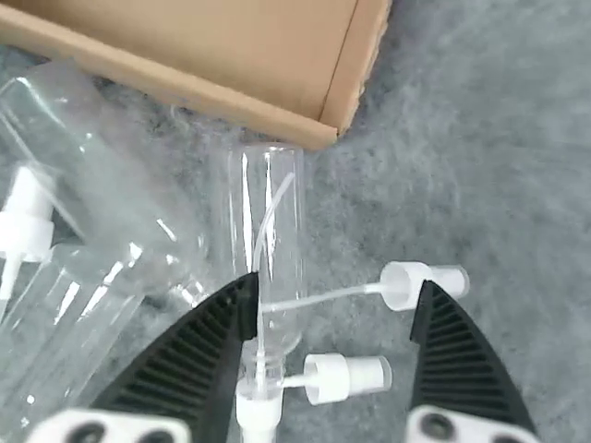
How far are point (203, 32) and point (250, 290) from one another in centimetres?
14.4

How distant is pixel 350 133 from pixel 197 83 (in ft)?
0.307

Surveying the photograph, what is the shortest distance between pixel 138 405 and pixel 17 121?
0.575ft

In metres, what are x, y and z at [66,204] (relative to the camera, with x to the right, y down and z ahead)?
(-0.114, -0.009, 0.201)

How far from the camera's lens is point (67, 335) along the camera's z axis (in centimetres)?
20.3

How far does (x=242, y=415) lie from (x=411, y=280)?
11.0 centimetres

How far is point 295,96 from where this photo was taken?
0.698 feet

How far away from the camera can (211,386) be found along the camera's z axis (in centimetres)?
9.1

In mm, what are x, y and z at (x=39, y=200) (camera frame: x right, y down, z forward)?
(-124, -10, 195)

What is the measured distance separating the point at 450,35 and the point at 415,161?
0.233ft

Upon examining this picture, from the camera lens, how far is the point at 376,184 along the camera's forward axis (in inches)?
8.81

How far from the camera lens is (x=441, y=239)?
0.230 meters

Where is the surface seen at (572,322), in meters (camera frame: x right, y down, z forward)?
(0.155, 0.058, 0.242)

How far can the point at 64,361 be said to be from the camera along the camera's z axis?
203mm

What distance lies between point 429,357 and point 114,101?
18.5cm

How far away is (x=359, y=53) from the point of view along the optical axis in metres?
0.179

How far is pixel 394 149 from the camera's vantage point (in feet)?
0.737

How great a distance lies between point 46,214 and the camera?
195mm
